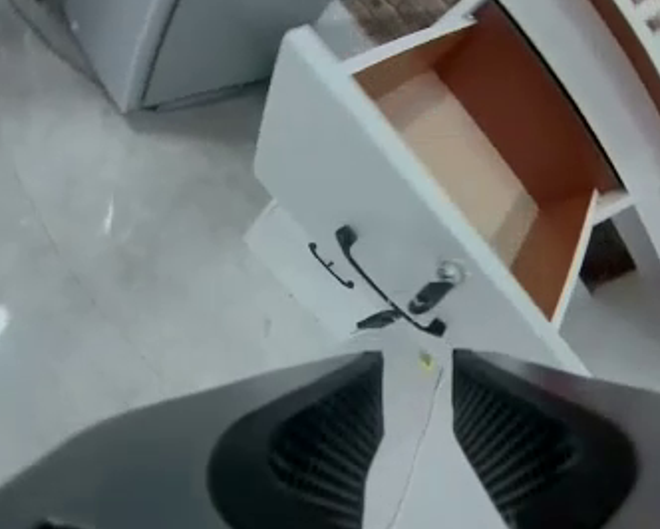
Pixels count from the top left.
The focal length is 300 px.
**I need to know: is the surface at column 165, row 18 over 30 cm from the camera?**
Yep

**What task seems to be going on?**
Opening or closing a drawer.

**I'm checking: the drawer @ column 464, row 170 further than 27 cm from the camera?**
Yep

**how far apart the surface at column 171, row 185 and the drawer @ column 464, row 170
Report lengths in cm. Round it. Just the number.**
59

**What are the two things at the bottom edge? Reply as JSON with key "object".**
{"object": "gripper fingers"}

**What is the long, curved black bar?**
It is a handle on the front of a drawer.

